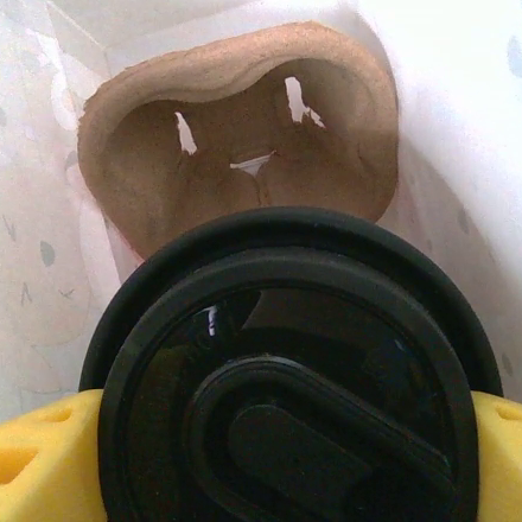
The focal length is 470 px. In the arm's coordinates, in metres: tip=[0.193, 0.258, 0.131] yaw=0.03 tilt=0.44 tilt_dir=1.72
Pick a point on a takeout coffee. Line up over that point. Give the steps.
Takeout coffee: pixel (286, 392)
Going straight down, the gripper lands at: (284, 418)
Error right in the picture ≈ 0.000 m
Error up in the picture ≈ 0.010 m
Picture right, in the arm's axes = (cos(yaw), sin(yaw)) = (cos(0.03), sin(0.03)) = (1.000, 0.030)
Picture up, in the arm's axes = (-sin(yaw), cos(yaw)) = (-0.030, 1.000)
Move = error right * picture right + error up * picture up = 0.000 * (1.000, 0.030) + 0.010 * (-0.030, 1.000) = (0.000, 0.010) m
Goal = tip + move = (0.193, 0.258) + (0.000, 0.010) = (0.193, 0.268) m
Distance to move = sqrt(0.000^2 + 0.010^2) = 0.010 m
Lined up before moving (within 0.02 m)? 0.010 < 0.02, so yes
